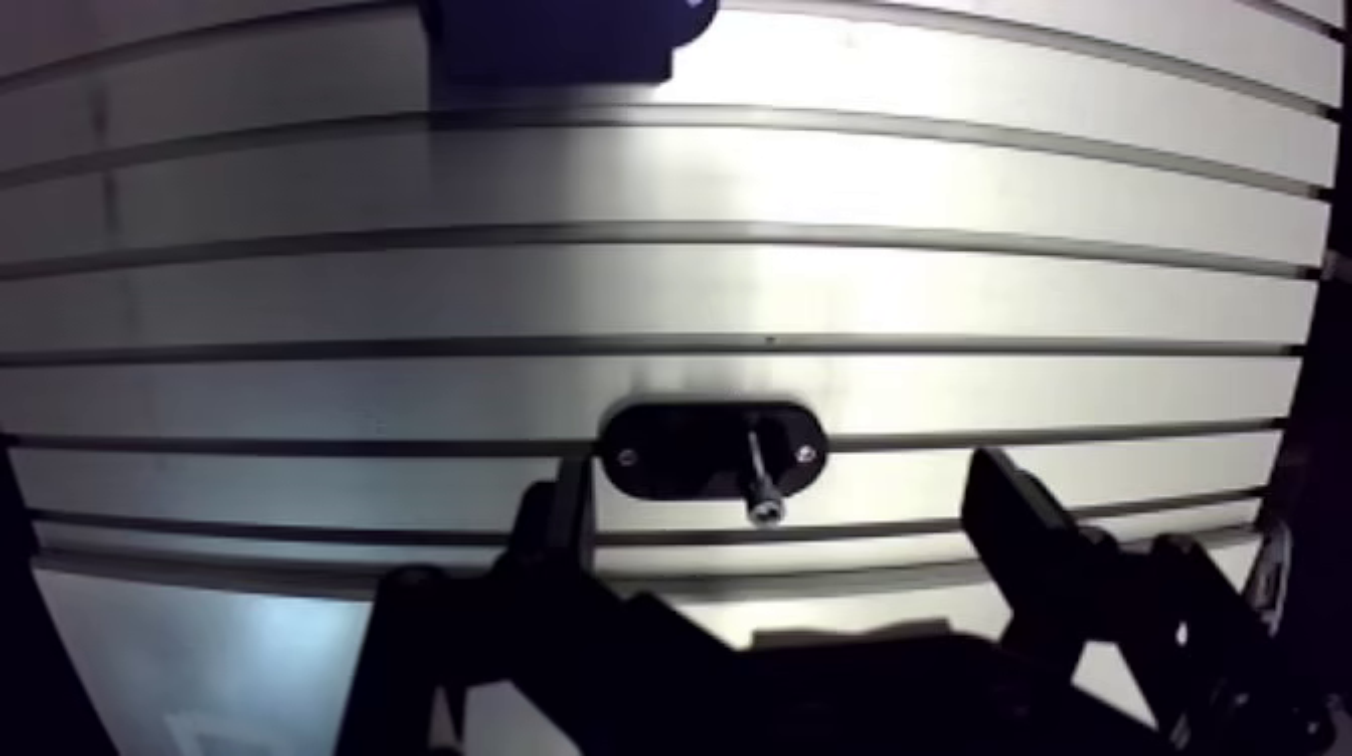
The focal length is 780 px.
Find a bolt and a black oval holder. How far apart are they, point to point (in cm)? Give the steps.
Bolt: pixel (759, 481), depth ≈ 32.0 cm
Black oval holder: pixel (674, 447), depth ≈ 34.6 cm
Offset in the image plane ≈ 3.7 cm
Depth offset = 34.6 − 32.0 = 2.6 cm
Straight-line distance = √(offset in the image plane² + depth offset²) = √(3.7² + 2.6²) = 4.5 cm
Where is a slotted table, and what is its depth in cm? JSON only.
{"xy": [1045, 262], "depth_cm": 33.1}
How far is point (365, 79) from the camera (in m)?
0.291
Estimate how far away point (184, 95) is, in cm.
28.5
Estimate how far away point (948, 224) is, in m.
0.323
